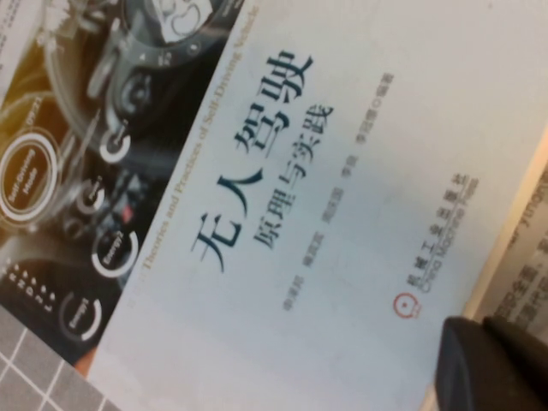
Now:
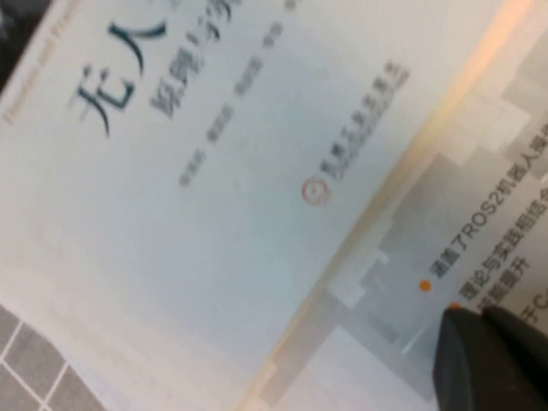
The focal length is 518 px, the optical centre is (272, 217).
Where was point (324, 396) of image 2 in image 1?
out of view
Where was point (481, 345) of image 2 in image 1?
on the gripper
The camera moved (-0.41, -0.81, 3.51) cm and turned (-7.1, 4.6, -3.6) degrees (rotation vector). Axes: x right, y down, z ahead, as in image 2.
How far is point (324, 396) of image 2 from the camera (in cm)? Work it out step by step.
In image 1: out of view, so can't triangulate
Estimated depth ~ 17.6 cm
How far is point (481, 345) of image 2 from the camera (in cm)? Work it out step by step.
In image 1: it moves with the camera, so can't triangulate
Estimated depth ~ 10.0 cm
